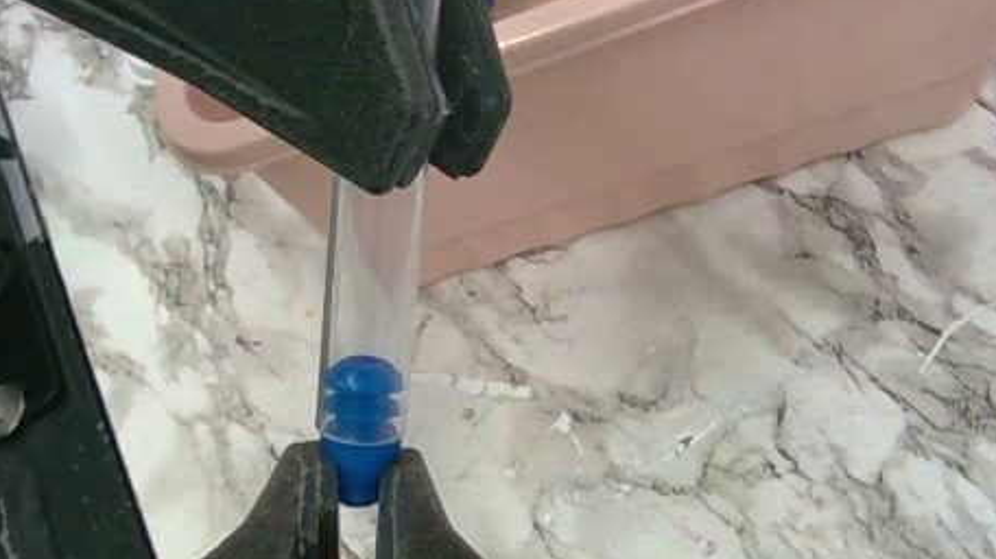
The Euclidean distance from the gripper fingertips to the blue-capped tube is 3.1 cm.
